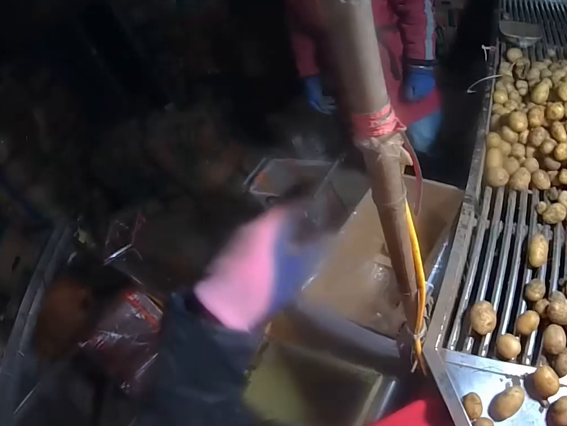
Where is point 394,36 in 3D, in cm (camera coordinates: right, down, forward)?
(36.5, -63.7, 107.2)

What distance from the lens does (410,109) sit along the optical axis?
1.228m

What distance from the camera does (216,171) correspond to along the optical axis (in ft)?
7.902

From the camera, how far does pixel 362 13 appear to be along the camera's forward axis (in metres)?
0.181

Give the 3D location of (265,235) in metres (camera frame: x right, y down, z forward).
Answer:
(-0.016, 0.020, 0.305)

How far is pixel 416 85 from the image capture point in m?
1.133

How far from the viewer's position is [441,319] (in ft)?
1.860

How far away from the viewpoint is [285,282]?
0.293m

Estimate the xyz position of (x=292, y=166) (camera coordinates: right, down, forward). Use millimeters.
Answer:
(28, -165, 1227)

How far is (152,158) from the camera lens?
2.582m

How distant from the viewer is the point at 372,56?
20.7 cm

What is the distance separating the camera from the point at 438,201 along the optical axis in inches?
33.18
